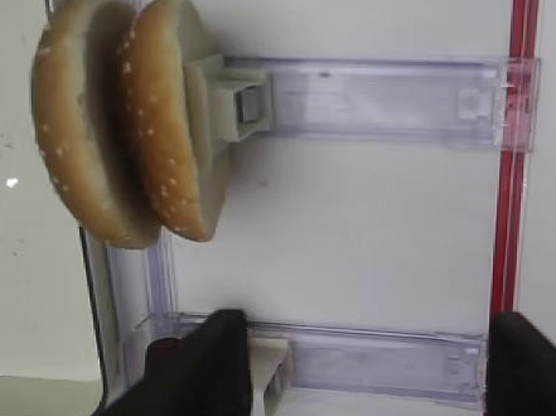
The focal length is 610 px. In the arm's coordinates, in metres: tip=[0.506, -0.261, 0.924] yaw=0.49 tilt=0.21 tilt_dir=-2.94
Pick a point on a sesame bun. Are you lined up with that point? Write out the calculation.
Sesame bun: pixel (129, 114)
Where the gripper would land: (438, 155)
Offset right in the picture ≈ -0.092 m
Offset up in the picture ≈ 0.029 m
Picture right, in the arm's axes = (cos(yaw), sin(yaw)) = (cos(0.49), sin(0.49)) = (0.882, 0.471)
Picture up, in the arm's axes = (-sin(yaw), cos(yaw)) = (-0.471, 0.882)
Move = offset right × picture right + offset up × picture up = -0.092 × (0.882, 0.471) + 0.029 × (-0.471, 0.882) = (-0.095, -0.018) m
New position = tip + move = (0.506, -0.261) + (-0.095, -0.018) = (0.411, -0.279) m
Length of the move = √((-0.095)² + (-0.018)²) = 0.097 m
Lined up (within 0.02 m)? 0.097 ≥ 0.02, so no
